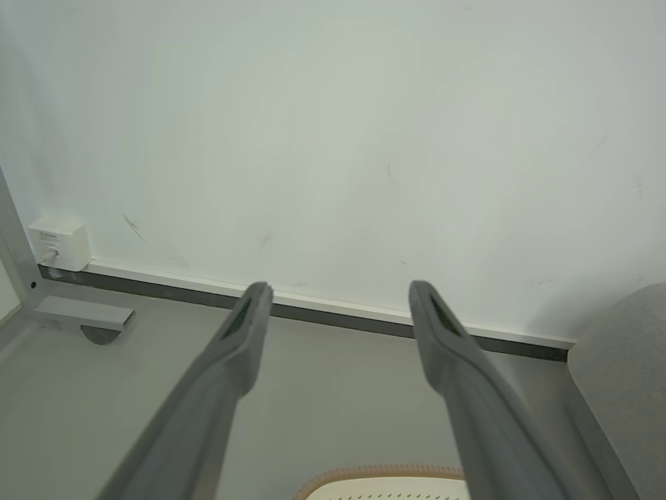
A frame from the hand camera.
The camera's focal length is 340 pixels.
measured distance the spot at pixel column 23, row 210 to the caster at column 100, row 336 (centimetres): 29.4
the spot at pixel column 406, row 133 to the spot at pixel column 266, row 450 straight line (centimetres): 52.8
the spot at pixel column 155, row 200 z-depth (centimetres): 59.9
